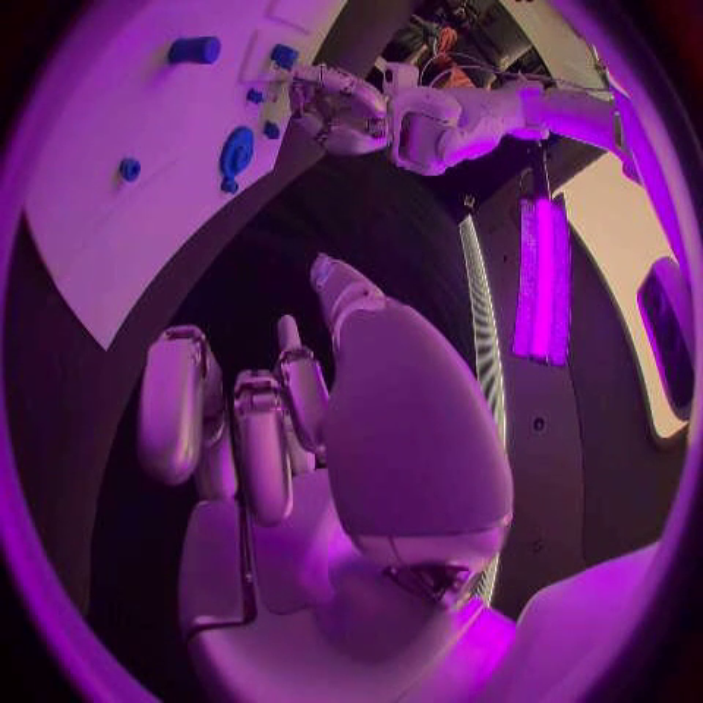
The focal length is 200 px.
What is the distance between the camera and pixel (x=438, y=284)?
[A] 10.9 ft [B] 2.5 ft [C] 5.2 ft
C

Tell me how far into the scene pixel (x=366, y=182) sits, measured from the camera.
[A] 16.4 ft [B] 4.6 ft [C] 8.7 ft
B

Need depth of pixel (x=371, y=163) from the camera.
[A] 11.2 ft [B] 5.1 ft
B

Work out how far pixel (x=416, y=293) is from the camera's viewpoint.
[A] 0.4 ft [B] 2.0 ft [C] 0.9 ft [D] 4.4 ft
D

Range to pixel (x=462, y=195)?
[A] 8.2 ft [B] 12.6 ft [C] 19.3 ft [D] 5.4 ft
A

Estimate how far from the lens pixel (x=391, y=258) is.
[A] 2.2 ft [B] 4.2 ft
B

